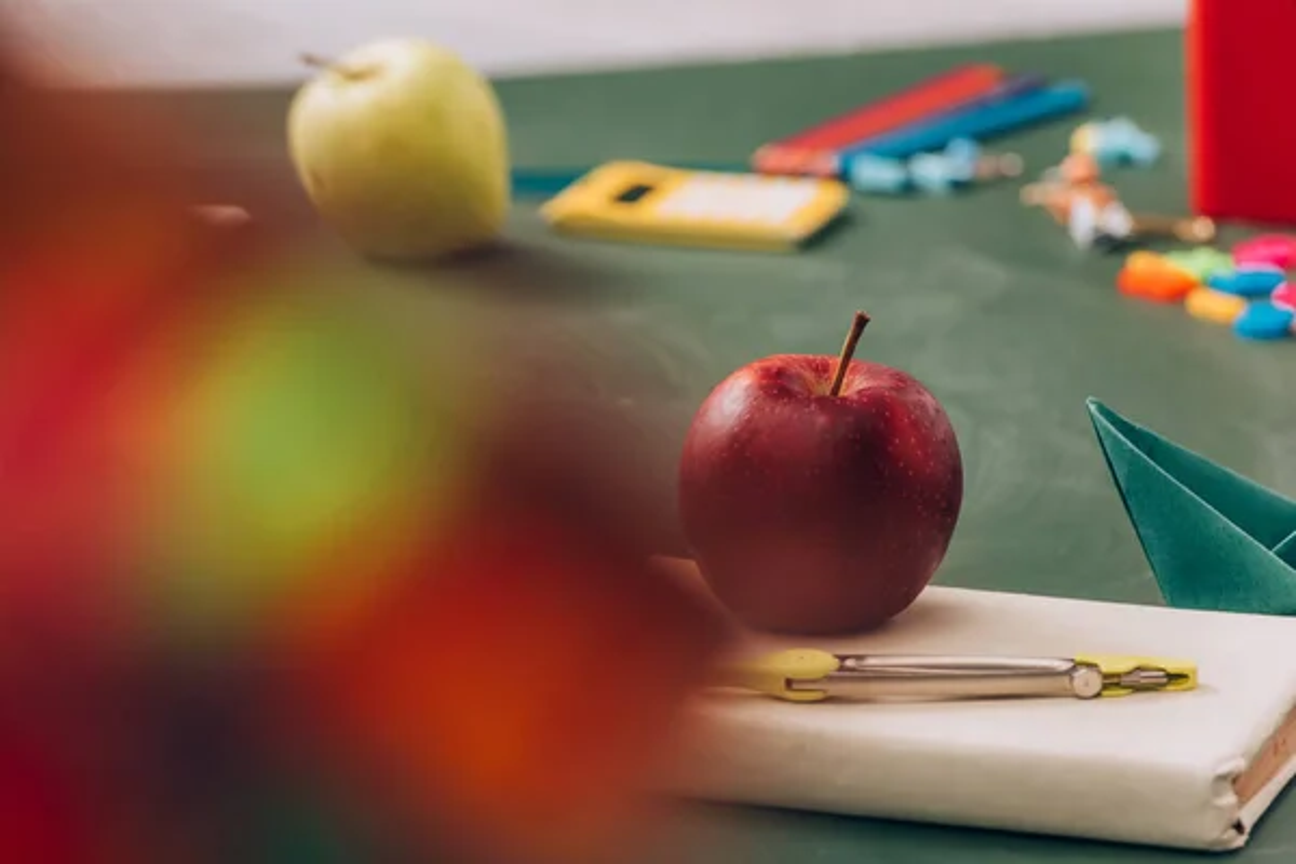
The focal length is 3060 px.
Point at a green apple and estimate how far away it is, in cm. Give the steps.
Position in the image: (402, 150)
Edges: (307, 59), (491, 240)
Span in the image = sqrt((491 - 307)**2 + (240 - 59)**2) = 258 px
Physical span ~ 9.4 cm
Depth = focal length * physical span / span in the image = 3060 * 9.4 / 258 = 111.5 cm
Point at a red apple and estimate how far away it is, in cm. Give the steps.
Position in the image: (819, 491)
Edges: (754, 627), (867, 316)
Span in the image = sqrt((867 - 754)**2 + (627 - 316)**2) = 331 px
Physical span ~ 8.4 cm
Depth = focal length * physical span / span in the image = 3060 * 8.4 / 331 = 77.7 cm
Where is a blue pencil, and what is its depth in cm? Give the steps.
Position in the image: (977, 122)
Edges: (843, 158), (1087, 91)
Span in the image = sqrt((1087 - 843)**2 + (158 - 91)**2) = 253 px
Physical span ~ 10.1 cm
Depth = focal length * physical span / span in the image = 3060 * 10.1 / 253 = 122.2 cm
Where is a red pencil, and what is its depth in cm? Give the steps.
Position in the image: (875, 119)
Edges: (757, 169), (1003, 70)
Span in the image = sqrt((1003 - 757)**2 + (169 - 70)**2) = 265 px
Physical span ~ 10.7 cm
Depth = focal length * physical span / span in the image = 3060 * 10.7 / 265 = 123.6 cm
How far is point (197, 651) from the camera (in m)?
0.563
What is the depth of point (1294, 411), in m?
0.944
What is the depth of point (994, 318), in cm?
103.8
